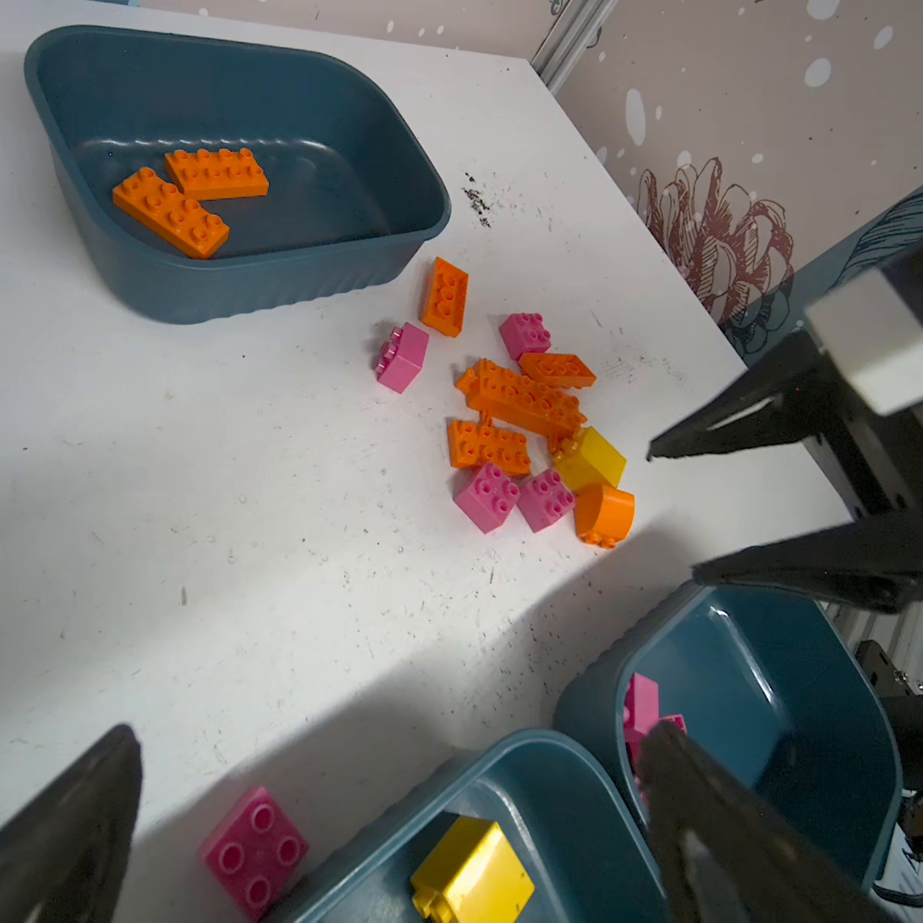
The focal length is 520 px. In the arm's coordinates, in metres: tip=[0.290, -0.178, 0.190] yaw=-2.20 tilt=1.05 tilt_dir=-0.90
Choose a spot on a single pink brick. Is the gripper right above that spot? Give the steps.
Single pink brick: pixel (253, 847)
Where the gripper would land: (219, 767)
Offset right in the image ≈ 0.014 m
Offset up in the image ≈ -0.027 m
Image right, in the arm's axes = (cos(yaw), sin(yaw)) = (cos(-2.20), sin(-2.20)) = (-0.589, -0.808)
Image up, in the arm's axes = (-sin(yaw), cos(yaw)) = (0.808, -0.589)
Move = offset right × image right + offset up × image up = 0.014 × (-0.589, -0.808) + (-0.027) × (0.808, -0.589) = (-0.030, 0.005) m
New position = tip + move = (0.290, -0.178) + (-0.030, 0.005) = (0.260, -0.173) m
Distance to move = √((-0.030)² + 0.005²) = 0.030 m
Lined up (within 0.02 m)? 0.030 ≥ 0.02, so no
